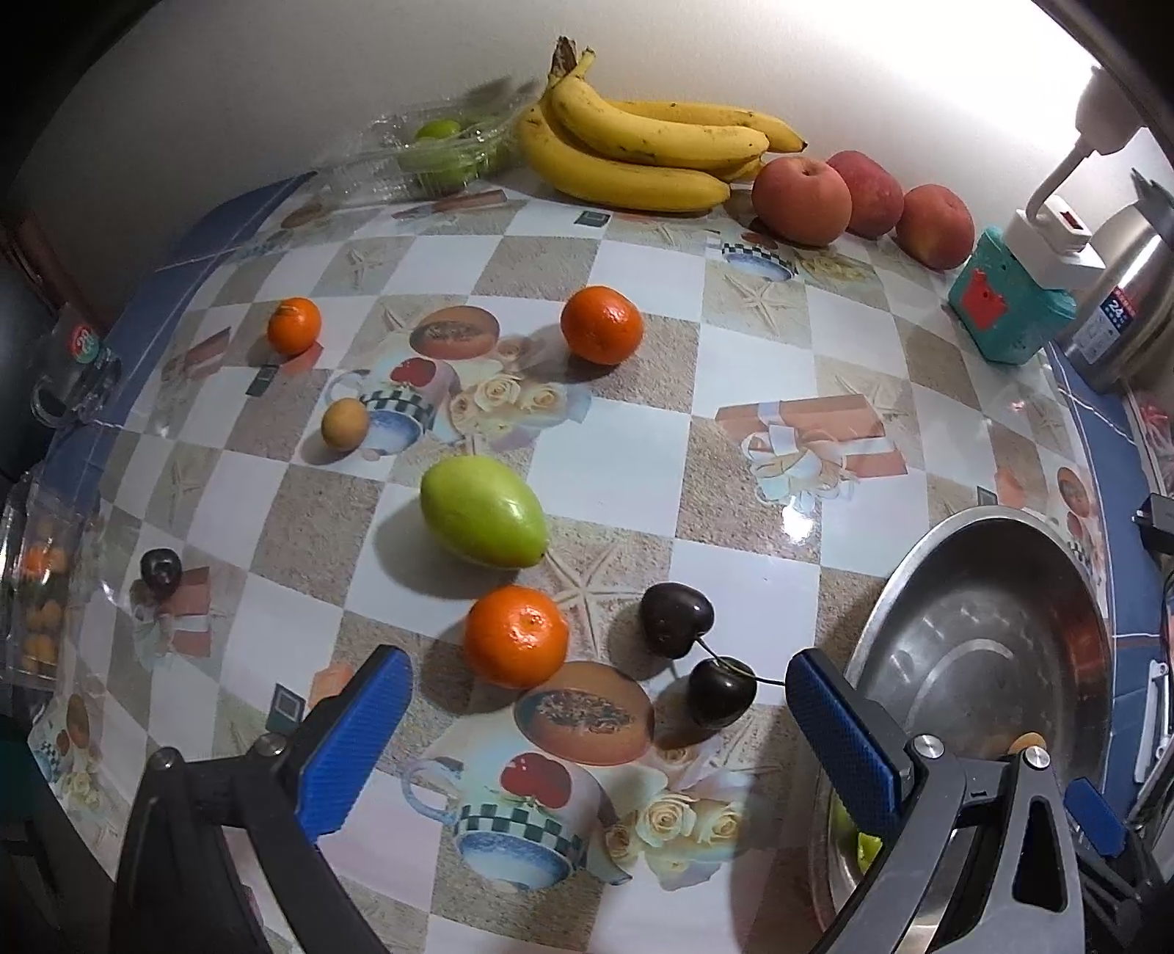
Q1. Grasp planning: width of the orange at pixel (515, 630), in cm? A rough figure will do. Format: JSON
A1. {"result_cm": 4}

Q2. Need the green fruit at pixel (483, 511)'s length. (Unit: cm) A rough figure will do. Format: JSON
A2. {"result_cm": 5}

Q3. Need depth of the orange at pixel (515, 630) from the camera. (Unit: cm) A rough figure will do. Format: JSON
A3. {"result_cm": 14}

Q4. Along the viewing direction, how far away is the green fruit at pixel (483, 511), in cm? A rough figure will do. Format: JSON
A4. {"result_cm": 15}

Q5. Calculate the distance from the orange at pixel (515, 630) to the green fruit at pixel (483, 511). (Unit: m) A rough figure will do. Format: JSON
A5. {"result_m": 0.04}

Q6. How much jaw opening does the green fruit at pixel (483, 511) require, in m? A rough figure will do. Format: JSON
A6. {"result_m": 0.04}

